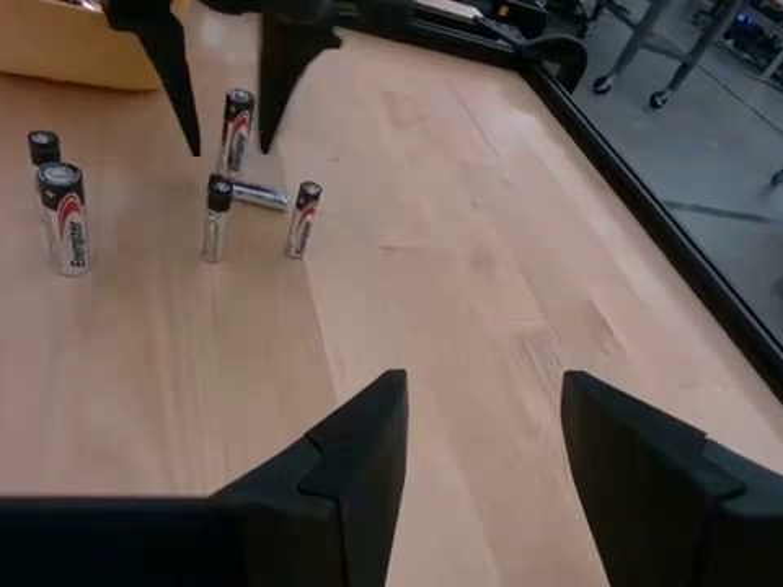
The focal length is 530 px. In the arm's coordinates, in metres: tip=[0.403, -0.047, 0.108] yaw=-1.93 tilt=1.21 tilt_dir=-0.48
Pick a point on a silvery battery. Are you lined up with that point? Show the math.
Silvery battery: pixel (240, 98)
Spot straight below the gripper: (365, 571)
Offset right in the picture ≈ -0.096 m
Offset up in the picture ≈ 0.184 m
Picture right, in the arm's axes = (cos(yaw), sin(yaw)) = (cos(-1.93), sin(-1.93)) = (-0.352, -0.936)
Picture up, in the arm's axes = (-sin(yaw), cos(yaw)) = (0.936, -0.352)
Move = offset right · picture right + offset up · picture up = -0.096 · (-0.352, -0.936) + 0.184 · (0.936, -0.352) = (0.206, 0.025) m
Target = tip + move = (0.403, -0.047) + (0.206, 0.025) = (0.609, -0.022) m
Length of the move = √(0.206² + 0.025²) = 0.208 m
Lined up (within 0.02 m)? 0.208 ≥ 0.02, so no
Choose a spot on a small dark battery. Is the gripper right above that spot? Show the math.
Small dark battery: pixel (44, 144)
Spot straight below the gripper: (365, 571)
Offset right in the picture ≈ -0.148 m
Offset up in the picture ≈ 0.112 m
Picture right, in the arm's axes = (cos(yaw), sin(yaw)) = (cos(-1.93), sin(-1.93)) = (-0.352, -0.936)
Picture up, in the arm's axes = (-sin(yaw), cos(yaw)) = (0.936, -0.352)
Move = offset right · picture right + offset up · picture up = -0.148 · (-0.352, -0.936) + 0.112 · (0.936, -0.352) = (0.157, 0.099) m
Target = tip + move = (0.403, -0.047) + (0.157, 0.099) = (0.560, 0.052) m
Length of the move = √(0.157² + 0.099²) = 0.186 m
Lined up (within 0.02 m)? 0.186 ≥ 0.02, so no
